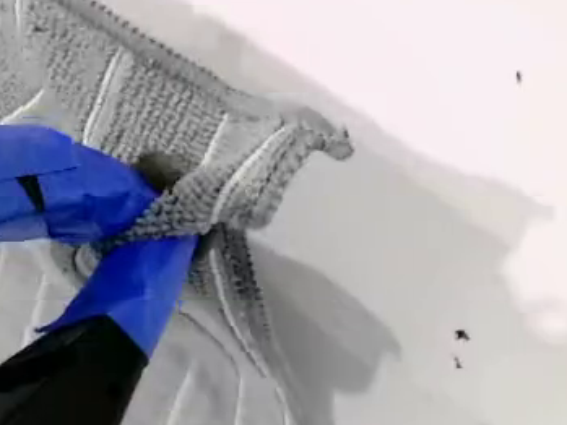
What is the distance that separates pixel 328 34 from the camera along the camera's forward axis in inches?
8.53

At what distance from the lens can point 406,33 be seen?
0.680ft

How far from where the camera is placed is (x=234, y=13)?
227 mm

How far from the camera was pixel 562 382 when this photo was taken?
216mm

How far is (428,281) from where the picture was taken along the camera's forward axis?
0.735ft

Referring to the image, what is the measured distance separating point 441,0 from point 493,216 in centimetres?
6.2

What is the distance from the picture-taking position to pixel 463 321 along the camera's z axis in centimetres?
22.3

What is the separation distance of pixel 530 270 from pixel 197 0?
12.9cm

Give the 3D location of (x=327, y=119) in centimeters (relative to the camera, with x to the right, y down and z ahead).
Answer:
(1.3, -2.8, 22.3)

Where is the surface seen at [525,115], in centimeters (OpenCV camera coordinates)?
(6.5, -2.6, 20.1)

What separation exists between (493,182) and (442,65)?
36 millimetres

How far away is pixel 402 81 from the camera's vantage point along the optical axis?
0.695 ft

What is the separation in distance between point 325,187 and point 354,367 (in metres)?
0.058

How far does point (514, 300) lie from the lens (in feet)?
0.708

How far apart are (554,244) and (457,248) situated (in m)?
0.026

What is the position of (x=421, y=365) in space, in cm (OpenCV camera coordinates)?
(4.2, 4.6, 23.2)

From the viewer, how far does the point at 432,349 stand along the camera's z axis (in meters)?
0.229
